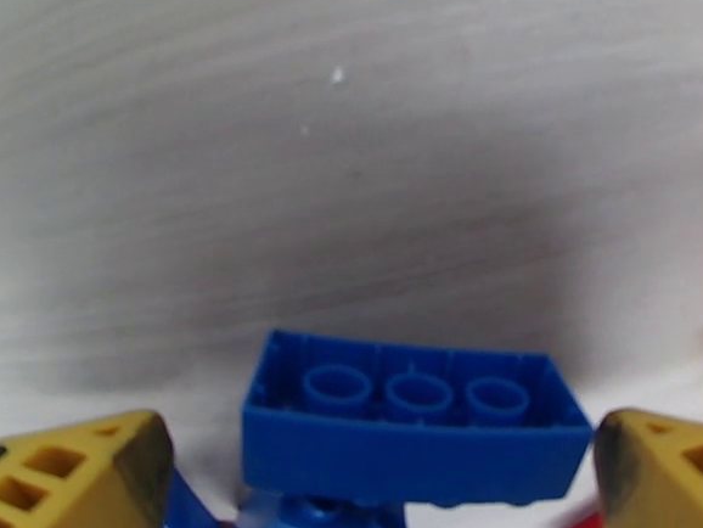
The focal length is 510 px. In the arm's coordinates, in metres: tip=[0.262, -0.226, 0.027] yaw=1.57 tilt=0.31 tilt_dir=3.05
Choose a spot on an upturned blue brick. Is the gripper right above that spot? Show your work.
Upturned blue brick: at (410, 426)
Going straight down, the gripper lands at: (384, 449)
Offset right in the picture ~ 0.003 m
Offset up in the picture ~ 0.014 m
Picture right, in the arm's axes = (cos(yaw), sin(yaw)) = (cos(1.57), sin(1.57)) = (0.001, 1.000)
Picture up, in the arm's axes = (-sin(yaw), cos(yaw)) = (-1.000, 0.001)
Move = offset right * picture right + offset up * picture up = 0.003 * (0.001, 1.000) + 0.014 * (-1.000, 0.001) = (-0.014, 0.003) m
New position = tip + move = (0.262, -0.226) + (-0.014, 0.003) = (0.248, -0.223) m
Distance to move = sqrt((-0.014)**2 + 0.003**2) = 0.014 m
Lined up (within 0.02 m)? 0.014 < 0.02, so yes
